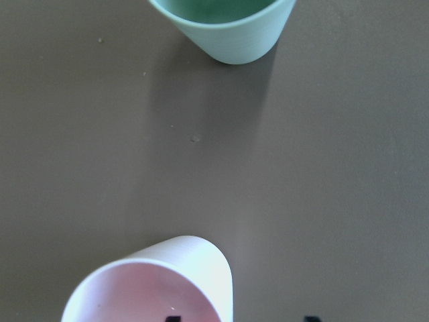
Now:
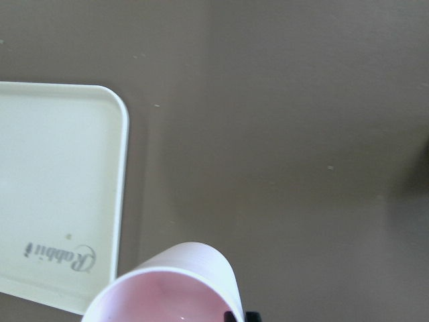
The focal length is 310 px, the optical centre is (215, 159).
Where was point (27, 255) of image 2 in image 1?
out of view
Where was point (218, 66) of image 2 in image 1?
out of view
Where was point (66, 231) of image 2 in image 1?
out of view
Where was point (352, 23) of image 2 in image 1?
out of view
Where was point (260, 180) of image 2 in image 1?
[29, 52]
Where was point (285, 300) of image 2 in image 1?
[44, 188]
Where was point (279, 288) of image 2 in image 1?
[39, 174]
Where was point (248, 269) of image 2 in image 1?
[9, 153]
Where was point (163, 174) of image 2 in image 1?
out of view
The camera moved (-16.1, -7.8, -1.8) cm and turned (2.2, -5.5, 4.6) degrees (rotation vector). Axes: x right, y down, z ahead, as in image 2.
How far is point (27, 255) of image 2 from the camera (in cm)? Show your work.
Match in image 1: out of view, so can't triangulate
Estimated depth ≈ 33.1 cm
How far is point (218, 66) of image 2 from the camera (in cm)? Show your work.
Match in image 1: out of view, so can't triangulate
Estimated depth ≈ 27.8 cm
